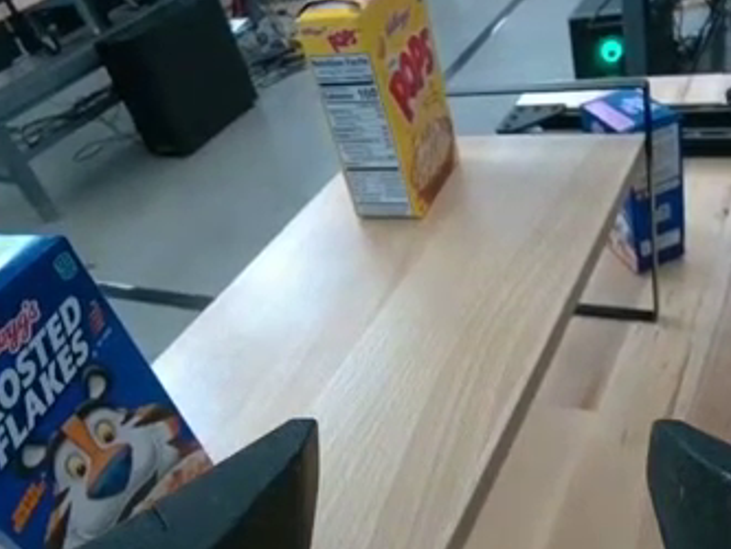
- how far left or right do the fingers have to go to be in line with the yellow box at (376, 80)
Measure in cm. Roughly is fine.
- 4 cm to the left.
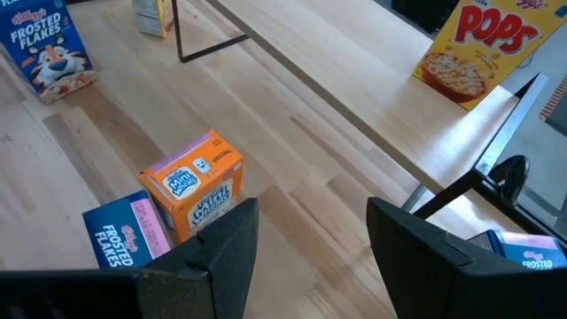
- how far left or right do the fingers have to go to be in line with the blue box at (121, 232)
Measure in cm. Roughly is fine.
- 12 cm to the left.
